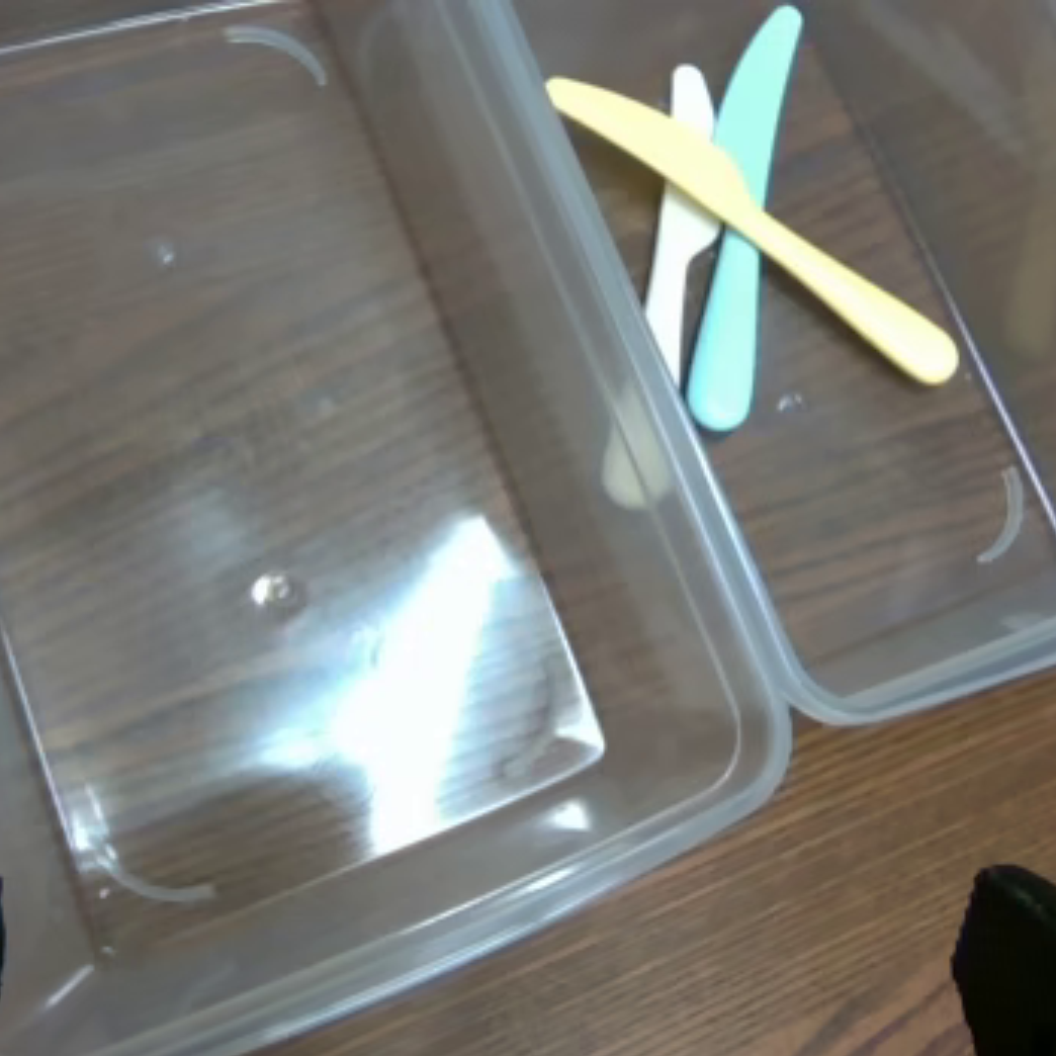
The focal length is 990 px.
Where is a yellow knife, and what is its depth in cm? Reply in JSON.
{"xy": [696, 165], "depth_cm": 35.2}
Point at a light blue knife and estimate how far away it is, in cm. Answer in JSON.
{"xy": [757, 92], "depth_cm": 36.5}
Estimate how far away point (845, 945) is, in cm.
30.9
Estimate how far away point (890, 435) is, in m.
0.351
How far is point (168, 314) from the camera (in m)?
0.318
